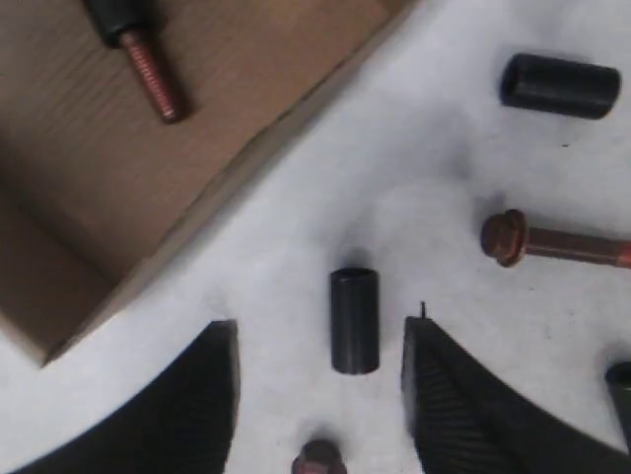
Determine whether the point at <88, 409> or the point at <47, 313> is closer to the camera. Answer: The point at <47, 313>
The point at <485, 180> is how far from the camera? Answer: 17.6 cm
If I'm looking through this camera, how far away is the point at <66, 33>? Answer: 16.4 cm
